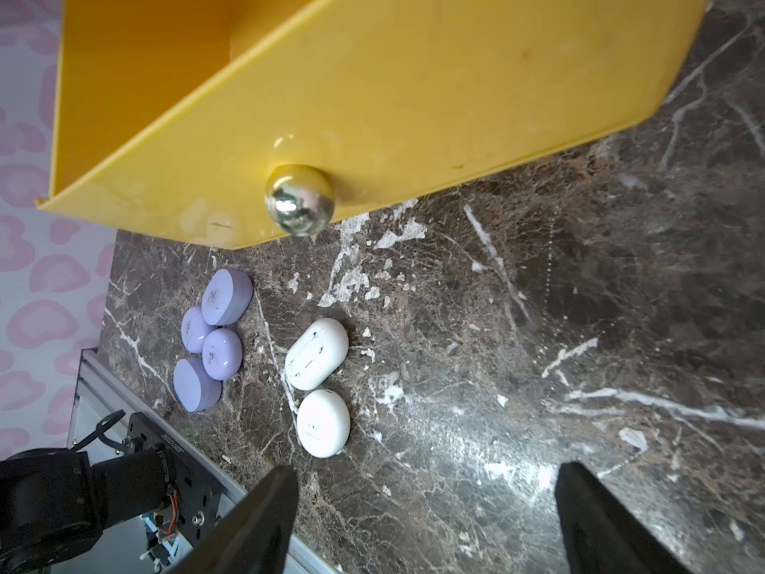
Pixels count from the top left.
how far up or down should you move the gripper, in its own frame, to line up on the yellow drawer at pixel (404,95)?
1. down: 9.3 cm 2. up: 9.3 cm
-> 2
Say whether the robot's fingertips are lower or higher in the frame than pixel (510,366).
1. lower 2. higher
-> 1
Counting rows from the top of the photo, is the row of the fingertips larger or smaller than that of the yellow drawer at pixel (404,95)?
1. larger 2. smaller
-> 1
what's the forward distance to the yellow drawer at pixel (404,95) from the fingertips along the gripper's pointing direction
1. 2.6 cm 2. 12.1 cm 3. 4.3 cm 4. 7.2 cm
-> 1
